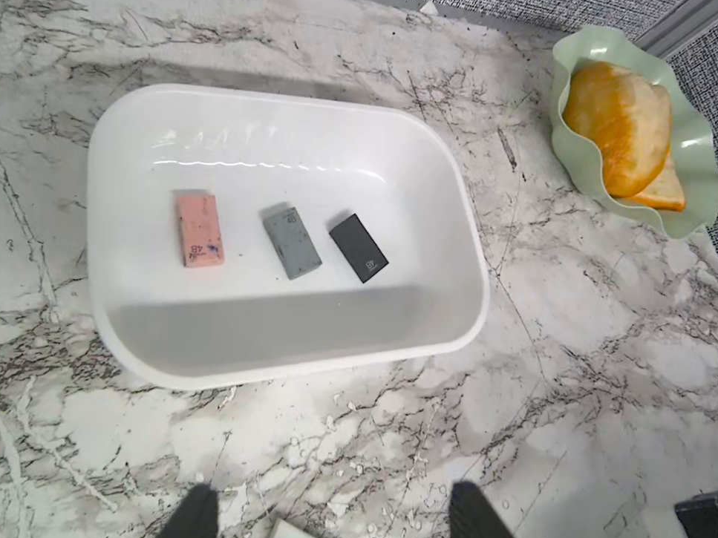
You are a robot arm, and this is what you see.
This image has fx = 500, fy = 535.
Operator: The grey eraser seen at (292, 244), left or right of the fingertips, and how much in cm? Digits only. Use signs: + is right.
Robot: -2.2
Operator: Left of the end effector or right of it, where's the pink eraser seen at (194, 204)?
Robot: left
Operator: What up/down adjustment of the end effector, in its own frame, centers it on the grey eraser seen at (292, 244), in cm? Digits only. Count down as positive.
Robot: 7.8
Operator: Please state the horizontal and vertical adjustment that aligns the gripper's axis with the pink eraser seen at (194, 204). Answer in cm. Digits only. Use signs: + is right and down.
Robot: -8.4, 4.7
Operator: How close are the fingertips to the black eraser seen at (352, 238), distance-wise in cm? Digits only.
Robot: 27.0
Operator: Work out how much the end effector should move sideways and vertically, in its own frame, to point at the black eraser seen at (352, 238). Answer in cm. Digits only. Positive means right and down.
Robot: 1.9, 8.5
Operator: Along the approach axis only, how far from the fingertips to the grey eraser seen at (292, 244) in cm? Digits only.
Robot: 23.4
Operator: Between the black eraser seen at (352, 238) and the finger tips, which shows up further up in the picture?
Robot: the black eraser seen at (352, 238)
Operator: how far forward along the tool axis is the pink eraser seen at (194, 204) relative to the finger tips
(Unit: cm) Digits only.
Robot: 22.8
